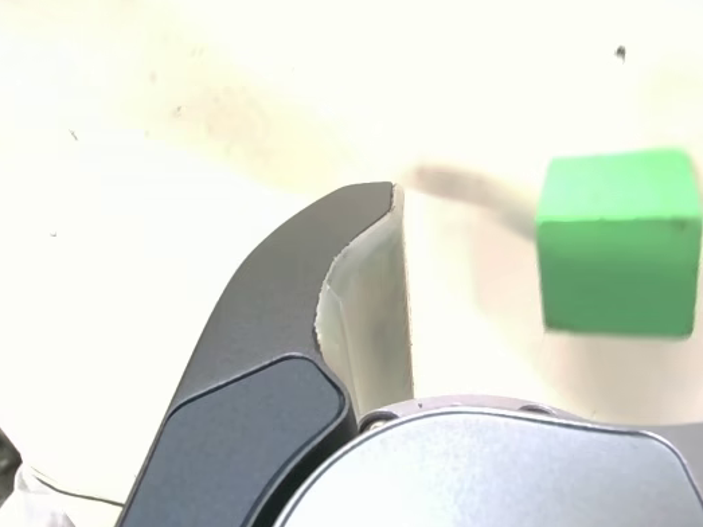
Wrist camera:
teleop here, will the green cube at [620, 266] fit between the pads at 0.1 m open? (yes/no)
Yes.

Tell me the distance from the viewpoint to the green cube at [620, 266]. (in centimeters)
14.1 cm.

